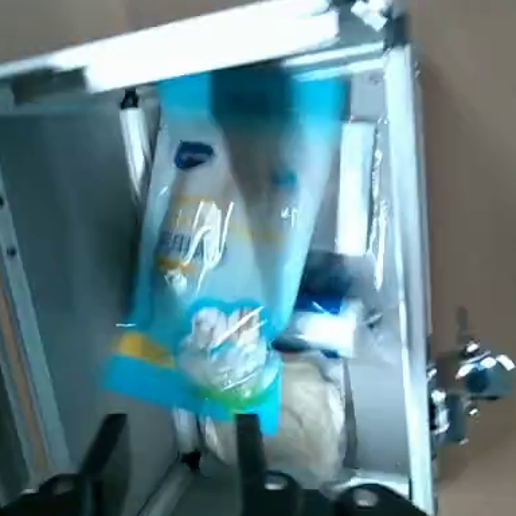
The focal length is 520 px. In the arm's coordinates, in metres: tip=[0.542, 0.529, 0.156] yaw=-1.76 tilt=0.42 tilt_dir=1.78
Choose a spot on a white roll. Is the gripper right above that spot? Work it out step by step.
White roll: at (297, 422)
Where the gripper would land: (283, 307)
Error right in the picture ~ 0.005 m
Error up in the picture ~ -0.073 m
Picture right, in the arm's axes = (cos(yaw), sin(yaw)) = (cos(-1.76), sin(-1.76)) = (-0.188, -0.982)
Picture up, in the arm's axes = (-sin(yaw), cos(yaw)) = (0.982, -0.188)
Move = error right * picture right + error up * picture up = 0.005 * (-0.188, -0.982) + (-0.073) * (0.982, -0.188) = (-0.073, 0.009) m
Goal = tip + move = (0.542, 0.529) + (-0.073, 0.009) = (0.469, 0.538) m
Length of the move = sqrt((-0.073)**2 + 0.009**2) = 0.074 m
Lined up (within 0.02 m)? 0.074 >= 0.02, so no
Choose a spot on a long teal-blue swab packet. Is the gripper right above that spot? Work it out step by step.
Long teal-blue swab packet: at (218, 254)
Where the gripper would land: (283, 307)
Error right in the picture ~ -0.038 m
Error up in the picture ~ 0.021 m
Picture right, in the arm's axes = (cos(yaw), sin(yaw)) = (cos(-1.76), sin(-1.76)) = (-0.188, -0.982)
Picture up, in the arm's axes = (-sin(yaw), cos(yaw)) = (0.982, -0.188)
Move = error right * picture right + error up * picture up = -0.038 * (-0.188, -0.982) + 0.021 * (0.982, -0.188) = (0.028, 0.033) m
Goal = tip + move = (0.542, 0.529) + (0.028, 0.033) = (0.570, 0.562) m
Length of the move = sqrt(0.028**2 + 0.033**2) = 0.043 m
Lined up (within 0.02 m)? 0.043 >= 0.02, so no
